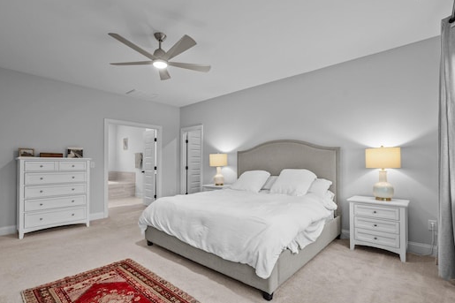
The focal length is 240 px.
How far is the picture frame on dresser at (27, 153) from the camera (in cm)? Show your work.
Edge pixels: (17, 152), (34, 152)
Actual size ≈ 29.0 cm
Size in the image = 34 - 17 = 17 px
Distance from the camera = focal length × actual size / size in the image = 240 × 29.0 / 17 = 409.4 cm
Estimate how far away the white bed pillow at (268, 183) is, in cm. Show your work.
Edge pixels: (274, 175), (264, 190)
Actual size ≈ 31.3 cm
Size in the image = √((274 - 264)² + (190 - 175)²) = 18 px
Distance from the camera = focal length × actual size / size in the image = 240 × 31.3 / 18 = 417.3 cm
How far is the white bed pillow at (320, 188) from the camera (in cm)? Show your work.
Edge pixels: (307, 193), (332, 182)
Actual size ≈ 39.9 cm
Size in the image = √((332 - 307)² + (193 - 182)²) = 27 px
Distance from the camera = focal length × actual size / size in the image = 240 × 39.9 / 27 = 354.7 cm
